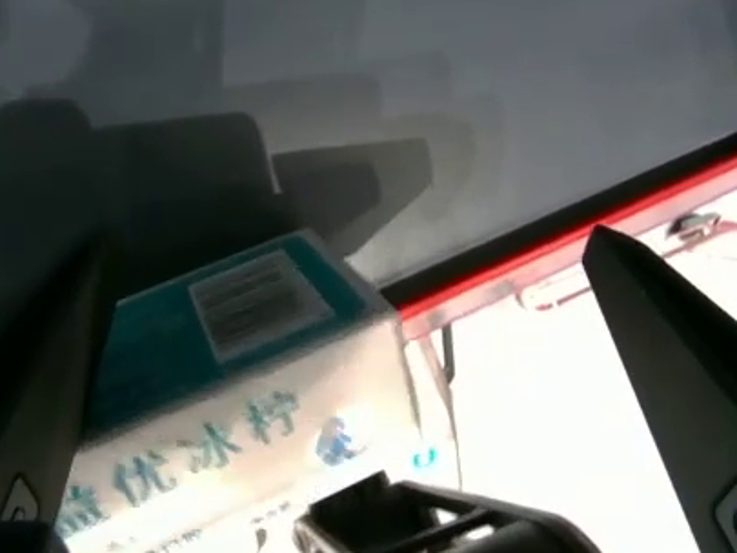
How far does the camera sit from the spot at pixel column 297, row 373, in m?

0.111 m

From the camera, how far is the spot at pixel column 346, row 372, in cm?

11.6 cm

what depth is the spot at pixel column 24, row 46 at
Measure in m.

0.116 m

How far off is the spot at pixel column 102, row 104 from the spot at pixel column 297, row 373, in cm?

7.3 cm

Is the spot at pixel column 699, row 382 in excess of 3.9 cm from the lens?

yep

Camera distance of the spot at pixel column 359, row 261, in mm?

168 mm

